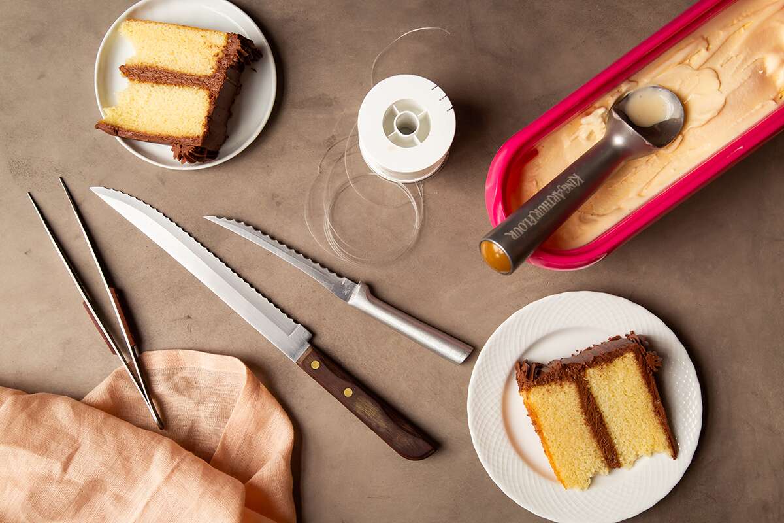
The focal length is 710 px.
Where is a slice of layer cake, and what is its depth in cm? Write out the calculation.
Position in the image: (179, 87)
Edge pixels: (138, 138), (223, 32)
Span in pixels = sqrt((223 - 138)^2 + (138 - 32)^2) = 136 px
True span: about 10.3 cm
Depth = focal length * true span / span in pixels = 710 * 10.3 / 136 = 53.8 cm
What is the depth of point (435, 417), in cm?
56.2
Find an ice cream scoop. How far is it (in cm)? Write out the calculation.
Position in the image: (585, 173)
Edge pixels: (487, 263), (673, 93)
Span in pixels = sqrt((673 - 487)^2 + (263 - 93)^2) = 252 px
True span: about 16.2 cm
Depth = focal length * true span / span in pixels = 710 * 16.2 / 252 = 45.6 cm
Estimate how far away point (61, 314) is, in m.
0.57
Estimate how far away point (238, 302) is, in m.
0.55
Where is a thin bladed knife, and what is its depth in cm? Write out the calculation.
Position in the image: (271, 325)
Edge pixels: (93, 189), (428, 455)
Span in pixels = sqrt((428 - 93)^2 + (455 - 189)^2) = 428 px
True span: about 33.3 cm
Depth = focal length * true span / span in pixels = 710 * 33.3 / 428 = 55.2 cm
